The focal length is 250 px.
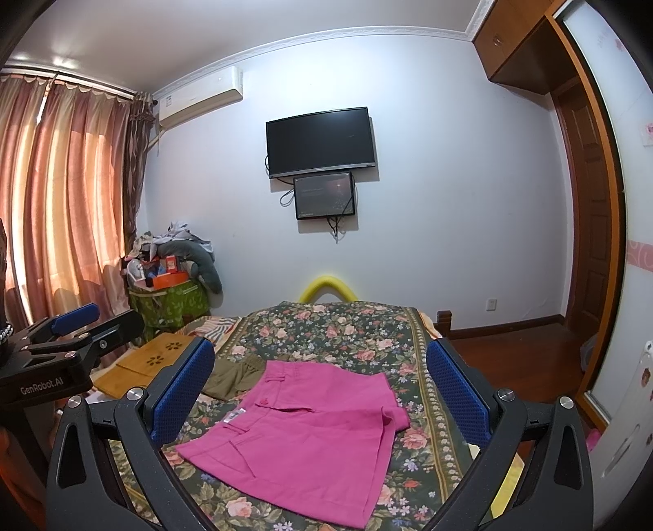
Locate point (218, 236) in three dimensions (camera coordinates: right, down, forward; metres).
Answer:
(-0.789, -0.279, 1.873)

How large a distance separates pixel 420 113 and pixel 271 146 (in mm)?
1078

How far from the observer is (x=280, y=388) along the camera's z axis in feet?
1.77

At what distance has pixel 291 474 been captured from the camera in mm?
265

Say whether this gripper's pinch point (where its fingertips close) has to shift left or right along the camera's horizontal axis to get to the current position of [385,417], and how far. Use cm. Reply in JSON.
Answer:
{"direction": "right", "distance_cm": 11.9}

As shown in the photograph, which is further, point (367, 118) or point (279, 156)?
point (279, 156)

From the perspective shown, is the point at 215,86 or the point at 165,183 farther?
the point at 165,183

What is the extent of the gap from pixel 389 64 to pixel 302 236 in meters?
1.50

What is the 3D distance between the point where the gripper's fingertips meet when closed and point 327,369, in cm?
51.8

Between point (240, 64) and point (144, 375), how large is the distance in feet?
7.54

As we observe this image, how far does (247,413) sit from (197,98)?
2199 mm

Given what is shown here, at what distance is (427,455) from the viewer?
0.977ft

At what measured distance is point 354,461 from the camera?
0.31 meters

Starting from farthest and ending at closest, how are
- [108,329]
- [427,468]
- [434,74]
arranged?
[434,74] > [427,468] > [108,329]

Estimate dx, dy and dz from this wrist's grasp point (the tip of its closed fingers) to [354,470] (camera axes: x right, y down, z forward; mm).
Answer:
(51, 260, 159)

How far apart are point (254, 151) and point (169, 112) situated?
985mm

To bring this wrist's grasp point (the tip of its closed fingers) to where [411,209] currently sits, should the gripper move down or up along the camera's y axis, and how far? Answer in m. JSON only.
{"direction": "up", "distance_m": 0.453}

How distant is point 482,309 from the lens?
1.62m

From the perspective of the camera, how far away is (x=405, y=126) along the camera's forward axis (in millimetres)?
1456

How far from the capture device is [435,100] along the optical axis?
136.3cm

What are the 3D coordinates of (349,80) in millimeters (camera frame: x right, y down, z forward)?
(223, -1394, 1443)

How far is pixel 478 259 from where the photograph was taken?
5.094ft

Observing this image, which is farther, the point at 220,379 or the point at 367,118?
the point at 367,118

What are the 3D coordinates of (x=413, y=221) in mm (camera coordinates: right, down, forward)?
(636, -339, 1590)

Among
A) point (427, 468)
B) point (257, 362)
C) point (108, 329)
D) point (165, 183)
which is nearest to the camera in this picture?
point (108, 329)

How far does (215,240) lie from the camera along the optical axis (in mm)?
1886

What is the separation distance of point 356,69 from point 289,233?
53.58 inches
